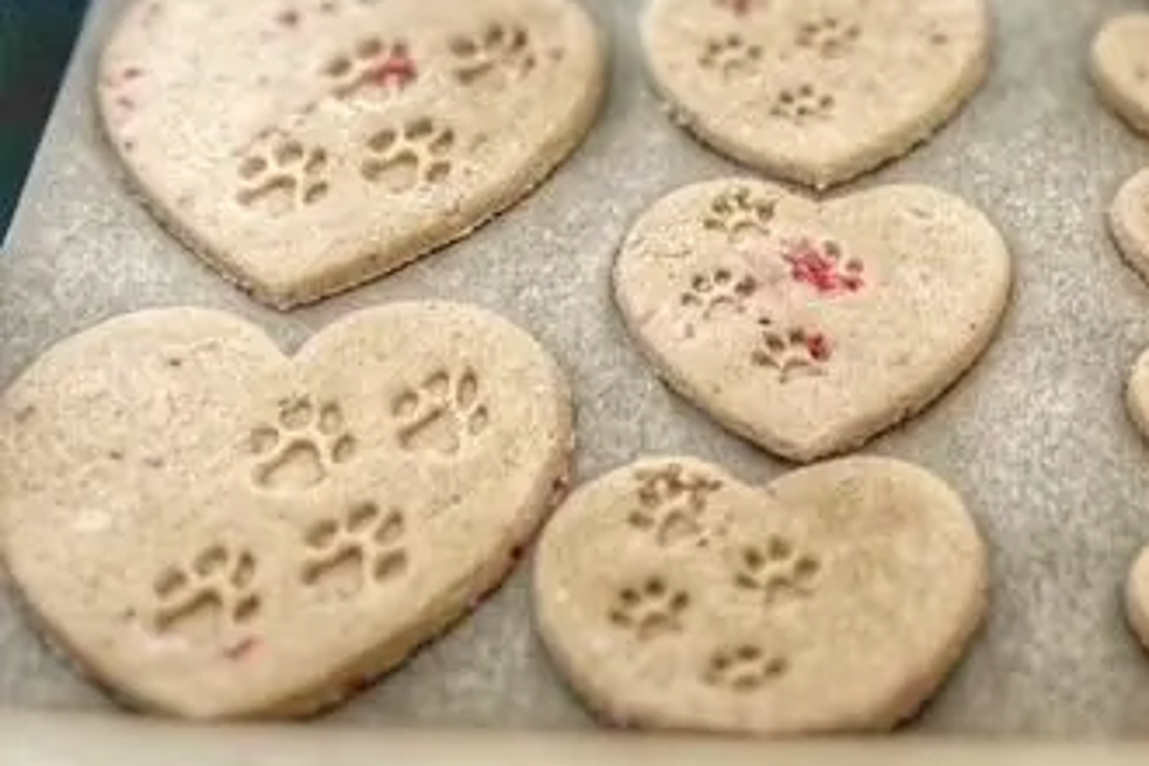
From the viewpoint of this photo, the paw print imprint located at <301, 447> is 483 millimeters away.
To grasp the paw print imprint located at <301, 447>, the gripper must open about 13 millimeters.
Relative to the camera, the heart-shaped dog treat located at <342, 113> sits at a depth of 522 millimeters.
